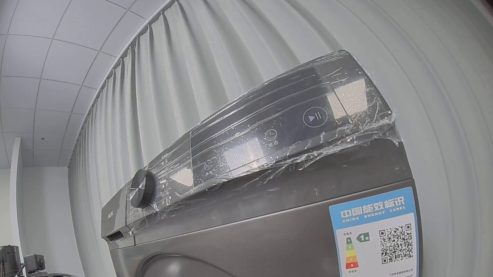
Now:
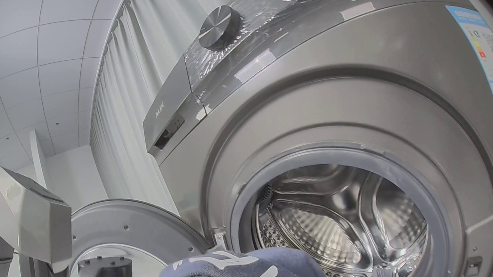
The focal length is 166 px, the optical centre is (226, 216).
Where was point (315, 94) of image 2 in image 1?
[191, 267]
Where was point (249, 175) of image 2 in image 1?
out of view
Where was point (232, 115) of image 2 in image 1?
[148, 255]
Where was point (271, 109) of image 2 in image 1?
[170, 262]
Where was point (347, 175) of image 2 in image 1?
hidden
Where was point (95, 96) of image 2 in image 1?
[84, 126]
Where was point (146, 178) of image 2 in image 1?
hidden
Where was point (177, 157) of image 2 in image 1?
[120, 255]
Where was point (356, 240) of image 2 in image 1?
out of view
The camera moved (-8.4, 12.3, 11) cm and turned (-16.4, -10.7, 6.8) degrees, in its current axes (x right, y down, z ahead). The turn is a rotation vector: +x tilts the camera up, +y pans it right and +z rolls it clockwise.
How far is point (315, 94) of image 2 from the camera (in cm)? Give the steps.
Same point in image 1: (191, 267)
Lens distortion: too large to triangulate
Depth by eye ≈ 12.5 cm
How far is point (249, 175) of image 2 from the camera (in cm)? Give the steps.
Same point in image 1: out of view, so can't triangulate
Depth by eye ≈ 21.6 cm
